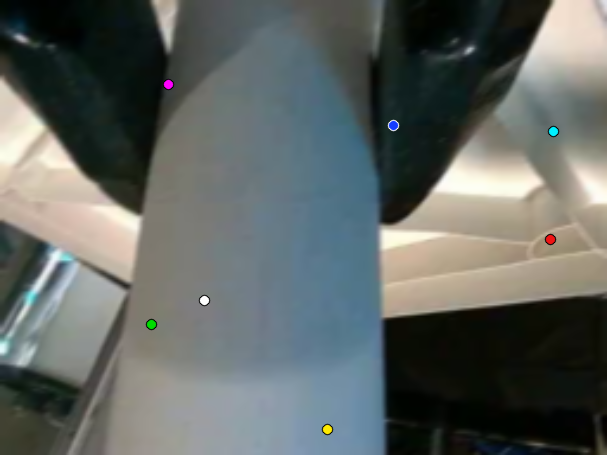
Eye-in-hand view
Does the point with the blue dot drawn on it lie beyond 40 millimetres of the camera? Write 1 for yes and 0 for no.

1

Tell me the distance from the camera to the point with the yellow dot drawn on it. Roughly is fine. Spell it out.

sixty-four millimetres

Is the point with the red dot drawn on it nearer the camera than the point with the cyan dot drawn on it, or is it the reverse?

the point with the cyan dot drawn on it

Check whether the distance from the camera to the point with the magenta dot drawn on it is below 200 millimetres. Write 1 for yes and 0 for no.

1

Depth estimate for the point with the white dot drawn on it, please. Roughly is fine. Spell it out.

sixty-seven millimetres

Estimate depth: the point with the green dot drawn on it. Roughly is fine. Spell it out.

sixty-nine millimetres

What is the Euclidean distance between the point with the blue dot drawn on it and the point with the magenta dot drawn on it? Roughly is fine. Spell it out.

forty-one millimetres

